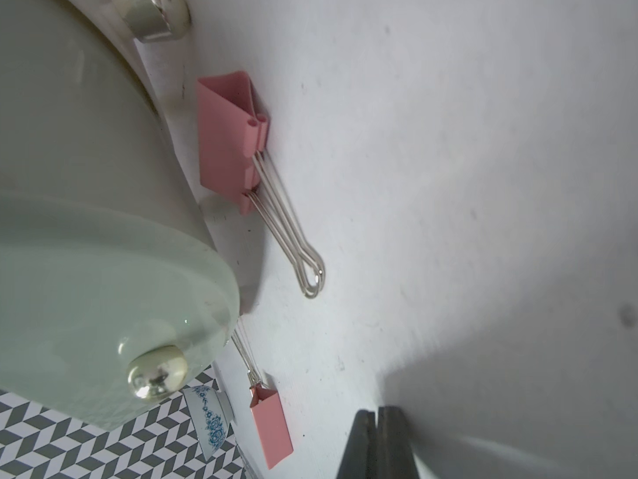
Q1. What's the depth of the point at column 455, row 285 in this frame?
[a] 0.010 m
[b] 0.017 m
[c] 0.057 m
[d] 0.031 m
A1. [c] 0.057 m

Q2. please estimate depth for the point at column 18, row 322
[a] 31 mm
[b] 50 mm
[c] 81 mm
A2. [c] 81 mm

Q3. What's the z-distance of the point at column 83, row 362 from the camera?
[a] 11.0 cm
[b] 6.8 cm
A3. [a] 11.0 cm

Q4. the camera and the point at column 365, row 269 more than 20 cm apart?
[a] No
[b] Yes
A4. [a] No

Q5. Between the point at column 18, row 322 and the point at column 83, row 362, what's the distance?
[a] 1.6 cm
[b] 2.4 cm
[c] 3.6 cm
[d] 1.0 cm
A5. [c] 3.6 cm

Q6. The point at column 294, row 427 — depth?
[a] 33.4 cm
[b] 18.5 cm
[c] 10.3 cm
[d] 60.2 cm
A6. [b] 18.5 cm

